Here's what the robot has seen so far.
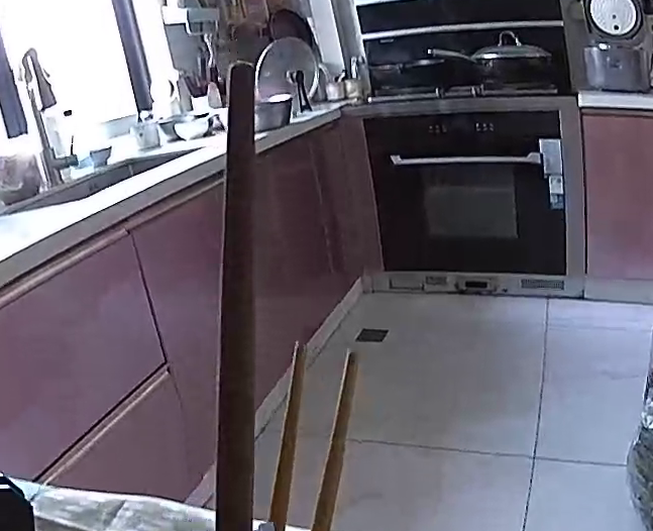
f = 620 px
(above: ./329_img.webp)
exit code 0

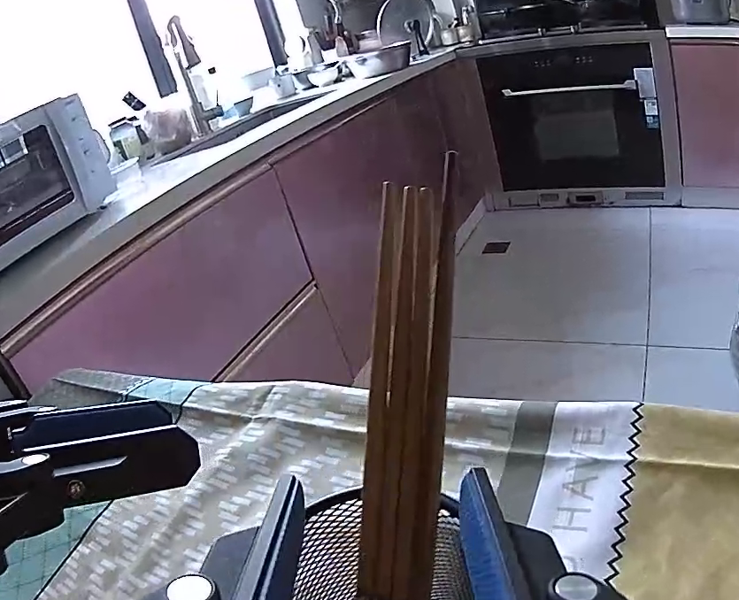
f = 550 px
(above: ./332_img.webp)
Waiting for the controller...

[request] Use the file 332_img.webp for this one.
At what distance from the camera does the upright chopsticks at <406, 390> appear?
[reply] around 18 centimetres
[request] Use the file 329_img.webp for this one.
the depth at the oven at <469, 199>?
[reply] around 235 centimetres
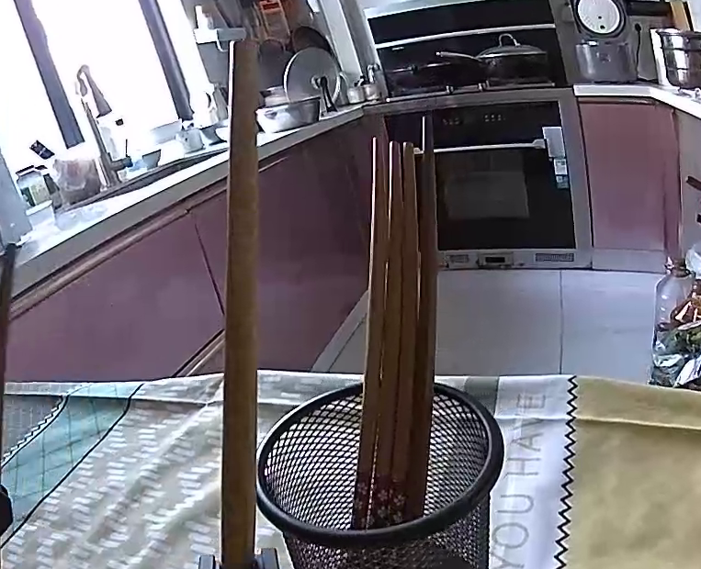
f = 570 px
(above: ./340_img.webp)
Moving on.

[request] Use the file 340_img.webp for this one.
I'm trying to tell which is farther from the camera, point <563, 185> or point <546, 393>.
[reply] point <563, 185>
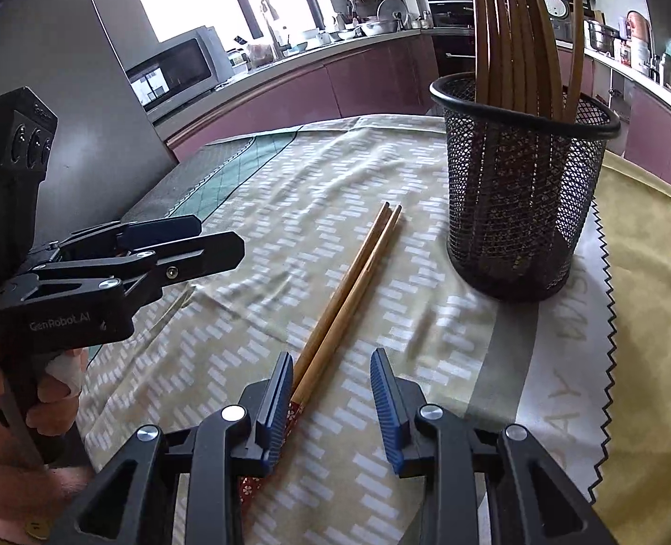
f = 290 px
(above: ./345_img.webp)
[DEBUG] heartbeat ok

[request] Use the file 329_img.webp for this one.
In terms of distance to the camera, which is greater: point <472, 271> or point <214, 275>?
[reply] point <472, 271>
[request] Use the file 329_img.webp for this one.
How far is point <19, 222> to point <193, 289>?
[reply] around 43 centimetres
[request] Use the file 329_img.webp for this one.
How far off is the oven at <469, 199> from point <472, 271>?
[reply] around 29 centimetres
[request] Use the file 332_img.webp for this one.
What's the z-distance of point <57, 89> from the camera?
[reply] around 136 centimetres
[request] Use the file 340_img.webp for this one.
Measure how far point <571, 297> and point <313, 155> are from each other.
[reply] around 111 centimetres
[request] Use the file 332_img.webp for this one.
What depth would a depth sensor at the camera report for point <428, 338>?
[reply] around 18 centimetres
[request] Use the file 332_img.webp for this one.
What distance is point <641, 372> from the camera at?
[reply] around 133 centimetres
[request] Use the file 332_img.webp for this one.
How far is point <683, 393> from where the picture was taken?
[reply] around 121 centimetres
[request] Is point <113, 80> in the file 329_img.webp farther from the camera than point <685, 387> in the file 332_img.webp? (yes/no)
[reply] yes
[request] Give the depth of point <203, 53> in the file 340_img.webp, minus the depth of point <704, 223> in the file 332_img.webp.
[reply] 40 centimetres
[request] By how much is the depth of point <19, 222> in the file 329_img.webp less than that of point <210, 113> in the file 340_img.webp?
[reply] 117 centimetres
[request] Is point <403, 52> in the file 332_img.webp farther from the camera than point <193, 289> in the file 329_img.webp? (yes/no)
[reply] yes
